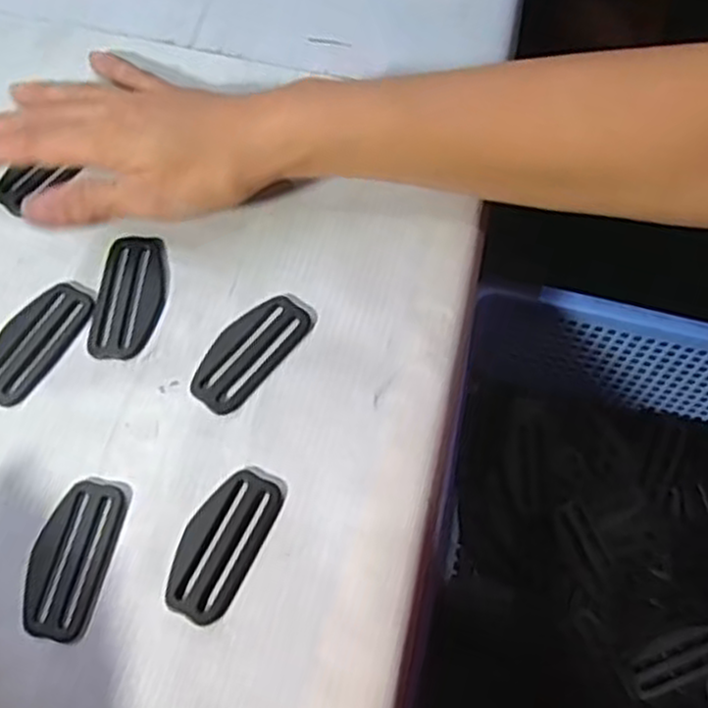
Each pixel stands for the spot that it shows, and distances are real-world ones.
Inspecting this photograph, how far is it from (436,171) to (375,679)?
0.677ft

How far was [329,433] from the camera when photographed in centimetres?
32.9

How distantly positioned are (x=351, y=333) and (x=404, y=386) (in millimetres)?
35

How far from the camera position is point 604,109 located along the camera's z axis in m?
0.290

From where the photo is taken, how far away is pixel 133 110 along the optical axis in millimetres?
343

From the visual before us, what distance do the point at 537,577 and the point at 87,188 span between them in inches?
12.83

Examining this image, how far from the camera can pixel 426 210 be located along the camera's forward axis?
36.5 centimetres

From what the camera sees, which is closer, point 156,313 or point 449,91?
point 449,91

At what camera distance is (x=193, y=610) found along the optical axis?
30.8cm

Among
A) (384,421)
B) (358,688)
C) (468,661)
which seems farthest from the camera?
(468,661)

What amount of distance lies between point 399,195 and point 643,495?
0.247m

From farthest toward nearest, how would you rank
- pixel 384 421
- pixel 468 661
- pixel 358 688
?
pixel 468 661, pixel 384 421, pixel 358 688

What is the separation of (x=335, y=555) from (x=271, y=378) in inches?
3.14

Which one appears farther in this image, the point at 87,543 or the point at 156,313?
the point at 156,313

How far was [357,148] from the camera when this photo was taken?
0.322 metres

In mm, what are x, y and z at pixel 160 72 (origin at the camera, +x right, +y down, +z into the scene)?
(-102, -149, 402)

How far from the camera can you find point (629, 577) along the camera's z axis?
45.4cm

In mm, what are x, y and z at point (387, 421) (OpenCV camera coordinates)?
(15, 28, 330)

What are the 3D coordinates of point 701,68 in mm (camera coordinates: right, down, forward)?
(134, -110, 283)

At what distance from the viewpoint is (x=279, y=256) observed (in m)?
0.360

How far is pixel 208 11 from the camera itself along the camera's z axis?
1.345 feet

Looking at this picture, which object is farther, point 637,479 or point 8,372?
point 637,479

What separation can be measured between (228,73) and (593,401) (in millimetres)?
307
